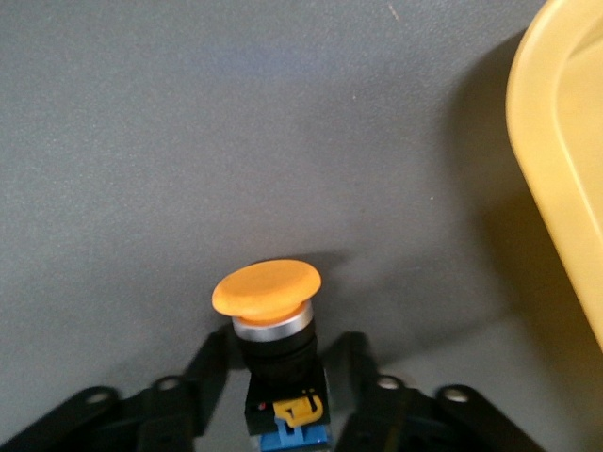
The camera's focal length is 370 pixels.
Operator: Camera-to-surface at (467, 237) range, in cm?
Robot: 14.7 cm
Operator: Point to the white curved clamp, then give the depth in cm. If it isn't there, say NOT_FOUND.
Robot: NOT_FOUND
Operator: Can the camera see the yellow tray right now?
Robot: Yes
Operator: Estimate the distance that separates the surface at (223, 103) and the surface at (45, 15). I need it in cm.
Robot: 6.7 cm
